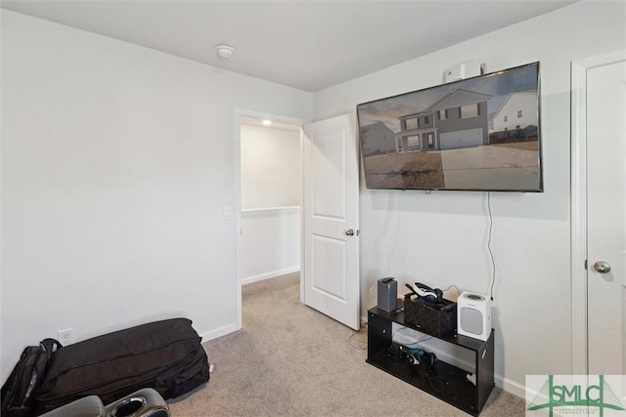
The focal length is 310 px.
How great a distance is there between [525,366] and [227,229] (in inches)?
94.5

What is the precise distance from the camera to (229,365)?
2.31 meters

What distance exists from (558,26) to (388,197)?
4.93 ft

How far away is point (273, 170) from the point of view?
15.4 feet

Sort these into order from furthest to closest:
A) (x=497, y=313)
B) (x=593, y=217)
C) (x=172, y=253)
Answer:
(x=172, y=253) > (x=497, y=313) > (x=593, y=217)

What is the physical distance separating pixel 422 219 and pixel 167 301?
6.96ft

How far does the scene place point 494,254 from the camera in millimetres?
2051

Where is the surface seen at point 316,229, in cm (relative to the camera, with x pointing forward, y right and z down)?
(321, 4, 22)

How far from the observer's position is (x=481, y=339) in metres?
1.91

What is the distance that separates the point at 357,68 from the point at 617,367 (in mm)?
2597

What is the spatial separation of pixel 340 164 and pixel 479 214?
4.13 feet

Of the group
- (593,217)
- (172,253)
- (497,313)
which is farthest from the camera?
(172,253)

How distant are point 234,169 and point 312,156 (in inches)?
33.3

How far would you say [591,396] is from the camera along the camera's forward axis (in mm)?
1730

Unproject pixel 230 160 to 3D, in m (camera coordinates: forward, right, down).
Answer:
(2.76, -0.74, -0.43)

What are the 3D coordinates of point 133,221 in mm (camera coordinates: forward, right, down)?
(2277, -1319, 93)

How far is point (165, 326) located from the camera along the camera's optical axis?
2.19 m

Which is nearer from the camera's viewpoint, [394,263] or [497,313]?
[497,313]

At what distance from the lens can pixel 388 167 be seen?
2.41 metres

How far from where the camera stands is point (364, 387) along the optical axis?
6.73 ft

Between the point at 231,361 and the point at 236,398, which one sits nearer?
the point at 236,398

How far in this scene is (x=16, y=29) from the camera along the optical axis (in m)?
1.83

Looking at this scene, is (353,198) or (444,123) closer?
(444,123)
